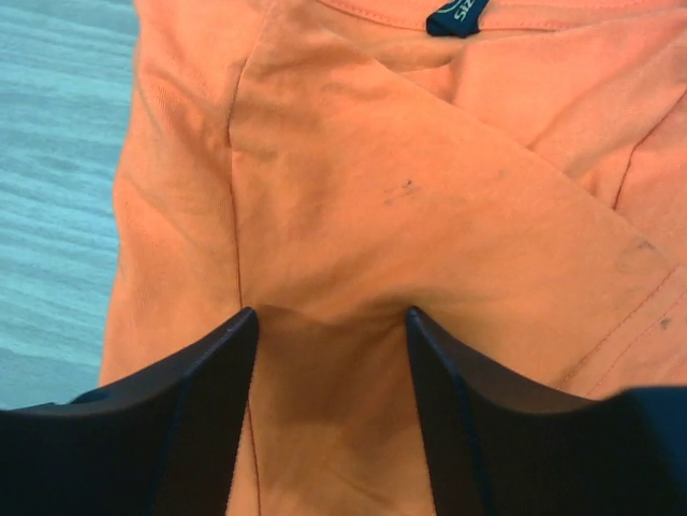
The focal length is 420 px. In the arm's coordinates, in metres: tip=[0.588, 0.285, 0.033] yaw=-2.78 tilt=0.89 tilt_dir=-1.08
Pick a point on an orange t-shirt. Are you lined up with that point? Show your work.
Orange t-shirt: at (429, 194)
Spot straight below the gripper: (329, 315)
Gap right in the image ~ 0.035 m
Gap up in the image ~ 0.041 m
Image right, in the arm's axes = (cos(yaw), sin(yaw)) = (cos(-2.78), sin(-2.78)) = (-0.935, -0.354)
Image up, in the arm's axes = (-sin(yaw), cos(yaw)) = (0.354, -0.935)
Move = gap right * image right + gap up * image up = 0.035 * (-0.935, -0.354) + 0.041 * (0.354, -0.935) = (-0.018, -0.051) m
Target = tip + move = (0.588, 0.285) + (-0.018, -0.051) = (0.570, 0.234) m
Distance to move = sqrt((-0.018)**2 + (-0.051)**2) = 0.054 m
Lined up (within 0.02 m)? 0.054 >= 0.02, so no
